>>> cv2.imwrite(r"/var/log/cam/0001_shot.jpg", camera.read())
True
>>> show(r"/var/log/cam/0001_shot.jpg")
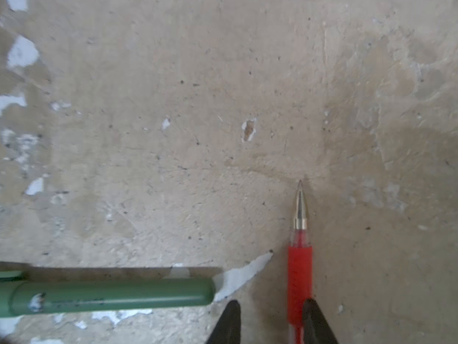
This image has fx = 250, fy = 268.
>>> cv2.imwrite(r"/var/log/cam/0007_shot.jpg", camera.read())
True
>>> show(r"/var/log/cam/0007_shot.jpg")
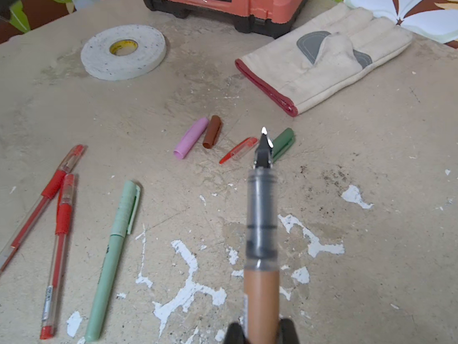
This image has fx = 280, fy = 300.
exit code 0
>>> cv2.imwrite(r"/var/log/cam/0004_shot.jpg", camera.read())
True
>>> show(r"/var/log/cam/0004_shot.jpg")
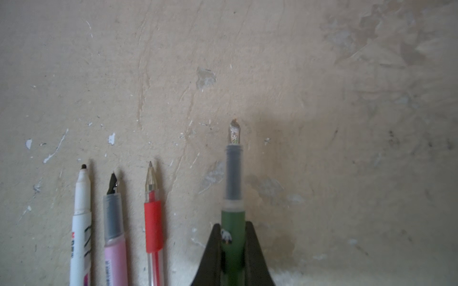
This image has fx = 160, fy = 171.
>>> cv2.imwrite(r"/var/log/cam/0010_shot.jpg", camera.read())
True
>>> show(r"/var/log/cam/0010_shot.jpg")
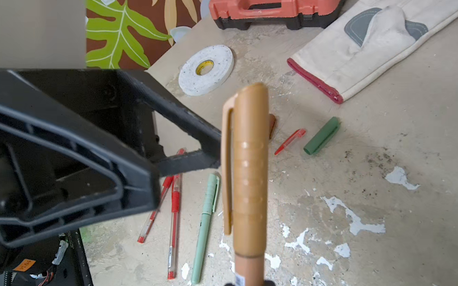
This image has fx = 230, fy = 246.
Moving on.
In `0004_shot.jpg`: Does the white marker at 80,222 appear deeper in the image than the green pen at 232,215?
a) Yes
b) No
a)

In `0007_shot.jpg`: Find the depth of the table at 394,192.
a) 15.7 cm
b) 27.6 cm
b)

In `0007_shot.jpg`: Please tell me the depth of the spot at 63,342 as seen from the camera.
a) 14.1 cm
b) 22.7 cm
b)

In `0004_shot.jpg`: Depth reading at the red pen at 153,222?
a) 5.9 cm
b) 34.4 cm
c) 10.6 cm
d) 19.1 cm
c)

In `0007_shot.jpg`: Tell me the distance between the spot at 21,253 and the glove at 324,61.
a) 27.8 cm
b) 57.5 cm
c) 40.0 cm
c)

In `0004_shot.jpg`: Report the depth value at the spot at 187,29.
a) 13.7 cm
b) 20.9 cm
a)

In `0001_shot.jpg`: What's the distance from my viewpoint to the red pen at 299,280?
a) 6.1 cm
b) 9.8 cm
b)

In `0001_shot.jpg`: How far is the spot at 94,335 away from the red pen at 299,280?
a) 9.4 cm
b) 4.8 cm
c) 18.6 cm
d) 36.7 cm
a)

